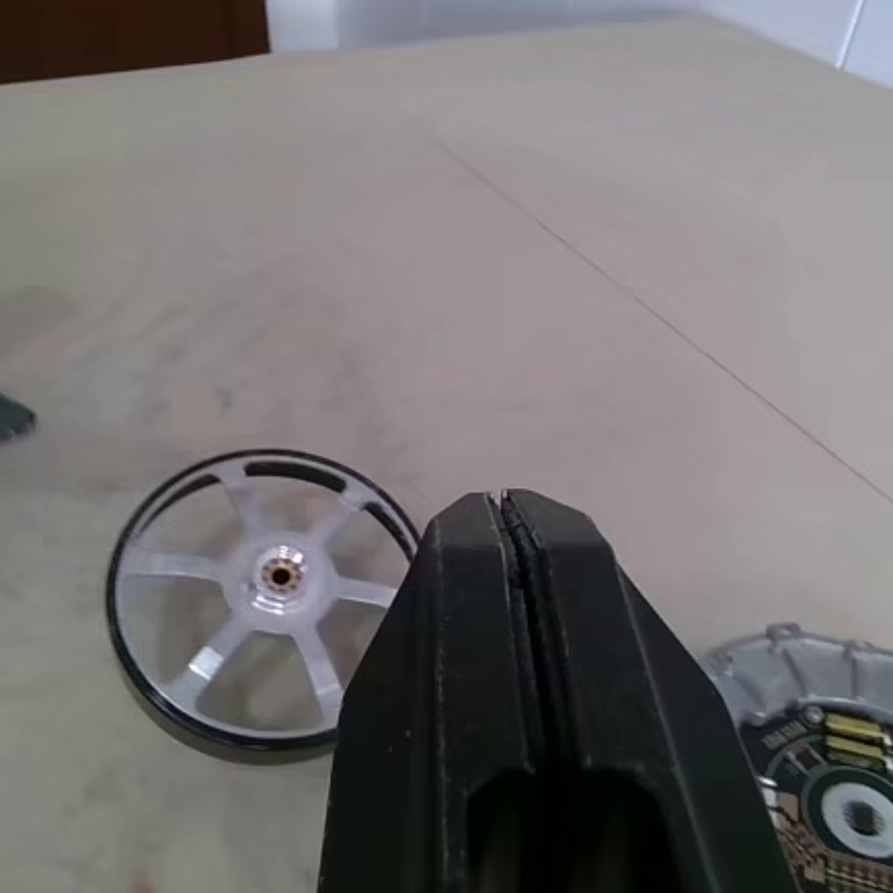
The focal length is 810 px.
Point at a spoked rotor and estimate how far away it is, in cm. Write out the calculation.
Location: (253, 674)
Opposite edges: (186, 731), (306, 454)
Apparent size = √((306 − 186)² + (731 − 454)²) = 302 px
True size ≈ 7.9 cm
Distance from the camera = focal length × true size ÷ apparent size = 810 × 7.9 ÷ 302 = 21.2 cm
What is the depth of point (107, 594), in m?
0.192
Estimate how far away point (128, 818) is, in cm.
18.4
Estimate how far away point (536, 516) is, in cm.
8.6
